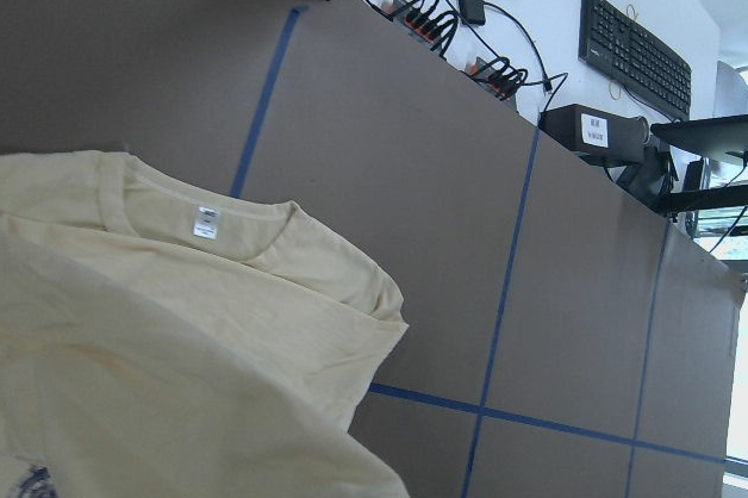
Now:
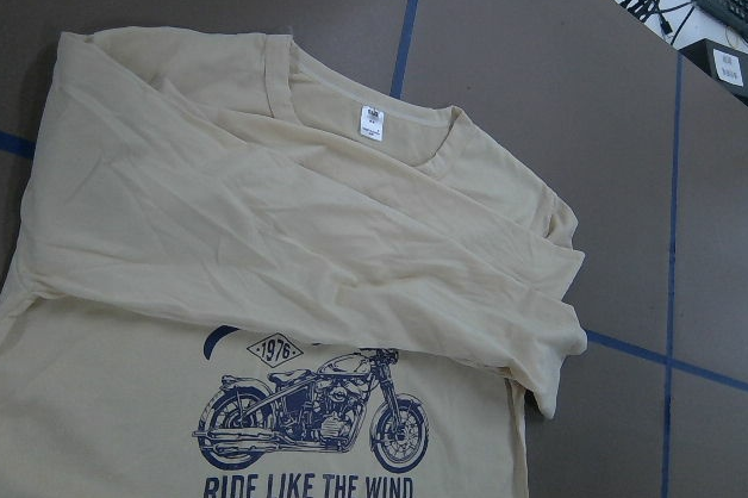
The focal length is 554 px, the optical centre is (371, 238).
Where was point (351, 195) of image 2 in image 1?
[178, 294]
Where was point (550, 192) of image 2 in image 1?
[381, 272]
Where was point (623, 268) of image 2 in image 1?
[447, 333]
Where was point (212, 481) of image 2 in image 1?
out of view
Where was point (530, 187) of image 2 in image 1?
[362, 269]
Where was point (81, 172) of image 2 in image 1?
out of view
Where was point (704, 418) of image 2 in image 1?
[508, 456]
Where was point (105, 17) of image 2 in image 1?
out of view
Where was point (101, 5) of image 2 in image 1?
out of view
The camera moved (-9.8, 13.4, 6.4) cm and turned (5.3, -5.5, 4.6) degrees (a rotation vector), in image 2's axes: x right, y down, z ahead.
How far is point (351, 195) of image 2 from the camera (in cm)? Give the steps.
In image 1: (178, 294)
Lens distortion: small
Without the rotation = (178, 294) rotated by (-5.3, 5.5, -4.6) degrees = (241, 357)
Shift in y = 357 − 195 = 162 px
Pixels from centre = 357 − 238 = 119 px
Depth = (focal length × move down − pixels from centre × move ahead) / shift = (554 × 13.4 − 119 × 6.4) / 162 = (7423.6 − 761.6) / 162 = 6662 / 162 = 41.1 cm
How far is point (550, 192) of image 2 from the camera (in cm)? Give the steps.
In image 1: (381, 272)
Lens distortion: small
Without the rotation = (381, 272) rotated by (-5.3, 5.5, -4.6) degrees = (440, 321)
Shift in y = 321 − 192 = 129 px
Pixels from centre = 321 − 238 = 83 px
Depth = (focal length × move down − pixels from centre × move ahead) / shift = (554 × 13.4 − 83 × 6.4) / 129 = (7423.6 − 531.2) / 129 = 6892.4 / 129 = 53.4 cm
